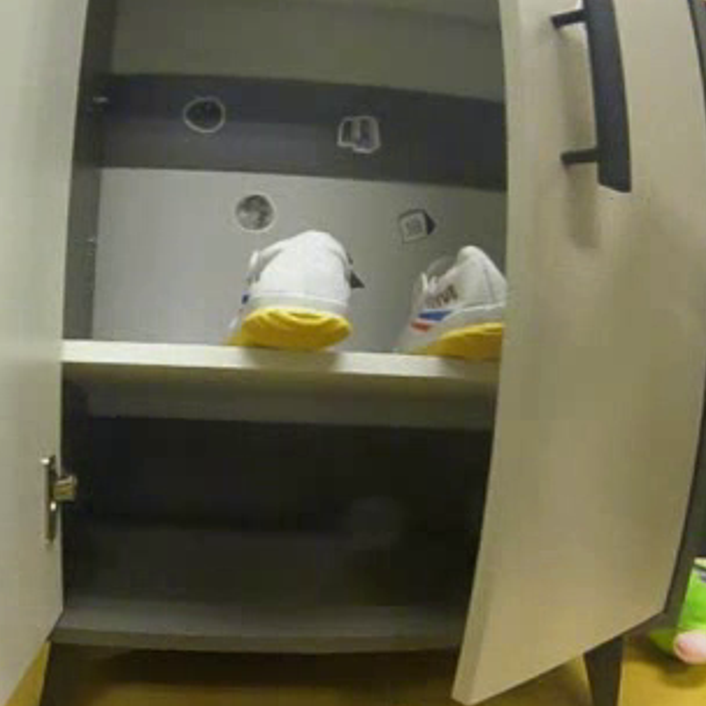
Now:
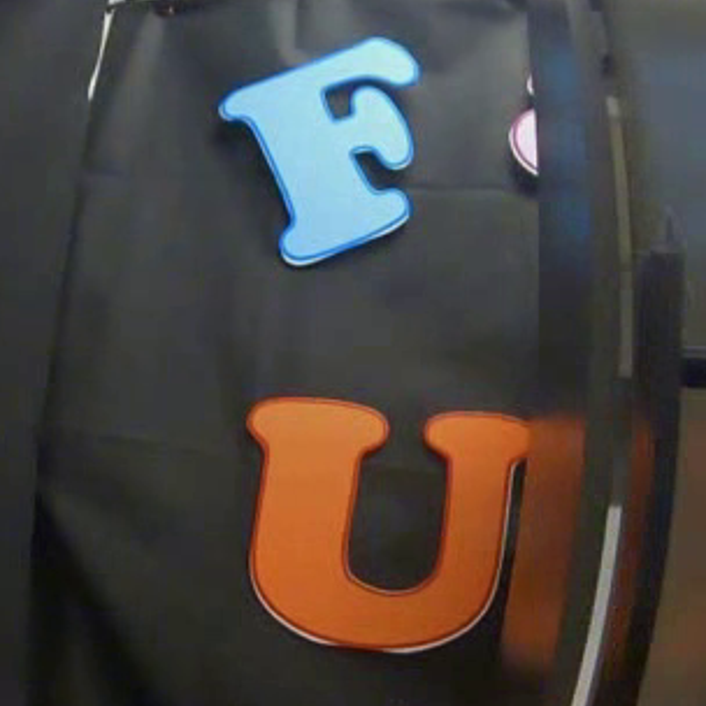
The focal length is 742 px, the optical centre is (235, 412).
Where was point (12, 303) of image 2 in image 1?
out of view
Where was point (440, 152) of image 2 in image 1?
out of view
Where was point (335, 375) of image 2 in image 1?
out of view
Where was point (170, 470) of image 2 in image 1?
out of view
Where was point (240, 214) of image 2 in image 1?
out of view
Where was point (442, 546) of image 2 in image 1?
hidden
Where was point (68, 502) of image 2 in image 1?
out of view
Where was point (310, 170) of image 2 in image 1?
out of view
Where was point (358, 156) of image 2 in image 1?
out of view
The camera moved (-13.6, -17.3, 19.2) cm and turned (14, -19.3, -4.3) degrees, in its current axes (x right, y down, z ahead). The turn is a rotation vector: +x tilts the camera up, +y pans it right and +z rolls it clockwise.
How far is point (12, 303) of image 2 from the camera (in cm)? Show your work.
Match in image 1: out of view, so can't triangulate
Estimated depth ~ 84.7 cm
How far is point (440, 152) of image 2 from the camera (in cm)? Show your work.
Match in image 1: out of view, so can't triangulate
Estimated depth ~ 89.6 cm
